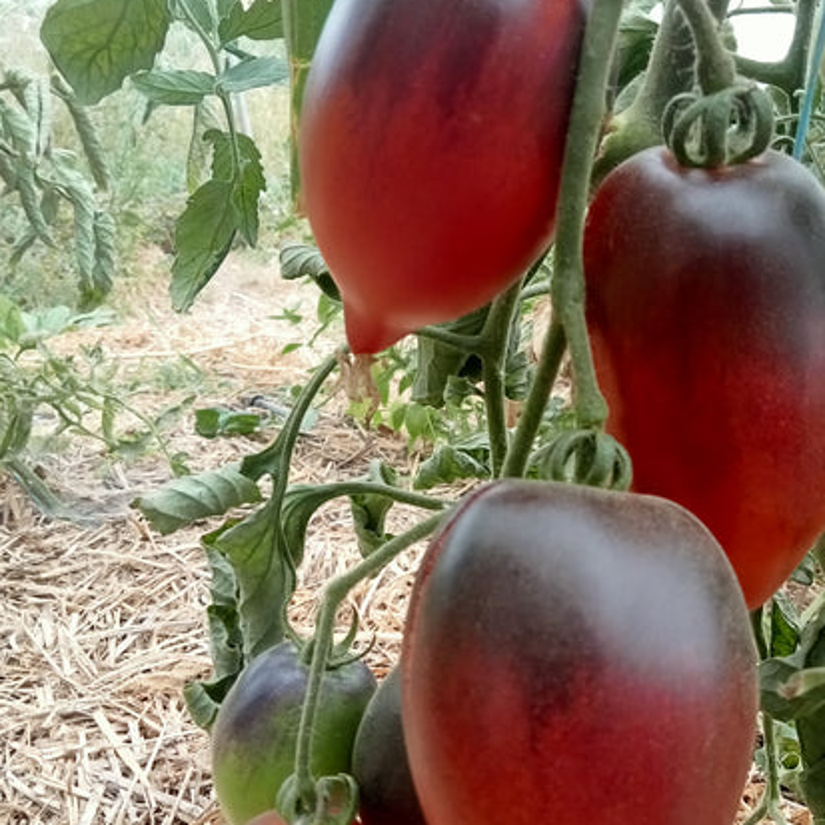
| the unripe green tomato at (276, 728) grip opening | 31 millimetres. |
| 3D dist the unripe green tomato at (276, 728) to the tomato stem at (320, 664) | 54 millimetres. |
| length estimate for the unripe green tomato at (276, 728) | 46 millimetres. |
